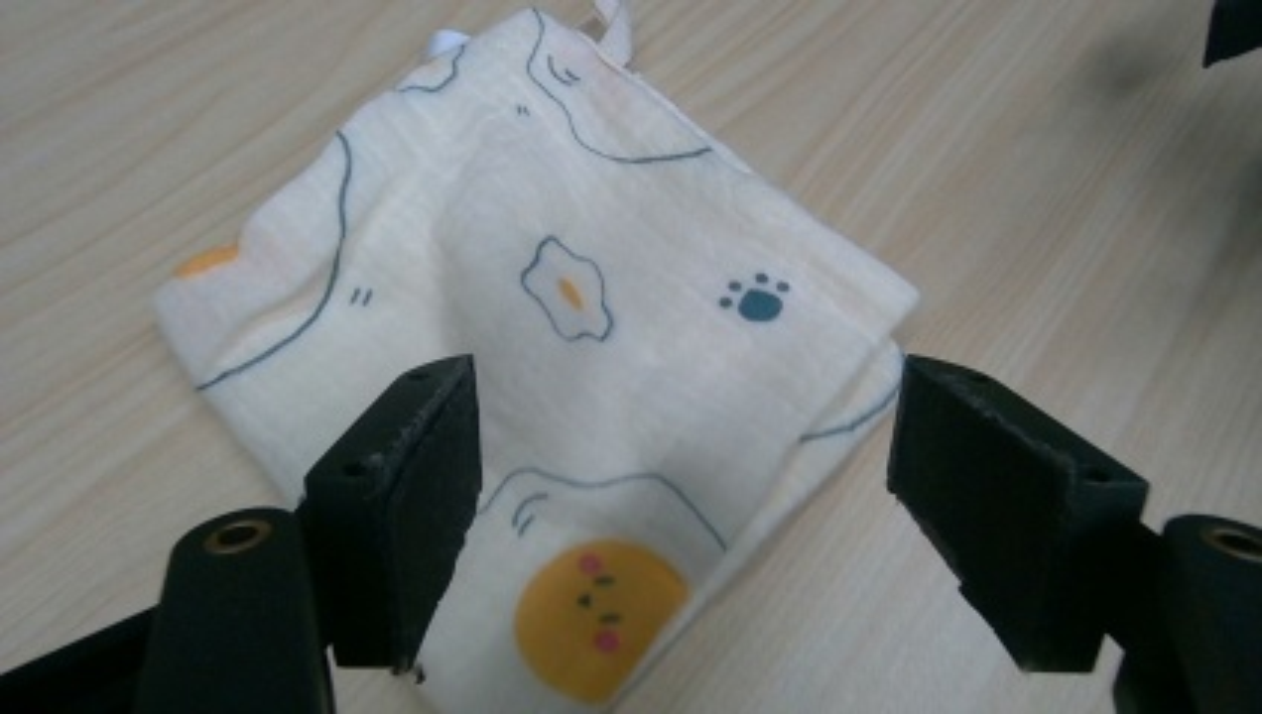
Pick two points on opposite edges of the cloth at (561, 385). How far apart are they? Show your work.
Physical size ≈ 14.3 cm
Endpoints: (325, 149), (739, 563)
Size in pixels = √((739 − 325)² + (563 − 149)²) = 585 px
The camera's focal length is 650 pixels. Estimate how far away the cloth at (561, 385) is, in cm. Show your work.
Depth = focal length × physical size / size in pixels = 650 × 14.3 / 585 = 15.9 cm
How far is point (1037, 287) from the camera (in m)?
0.19
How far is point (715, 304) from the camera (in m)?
0.17
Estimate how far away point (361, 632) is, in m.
0.07
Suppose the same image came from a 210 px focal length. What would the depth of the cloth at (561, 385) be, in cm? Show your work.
Depth = focal length × physical size / size in pixels = 210 × 14.3 / 585 = 5.1 cm
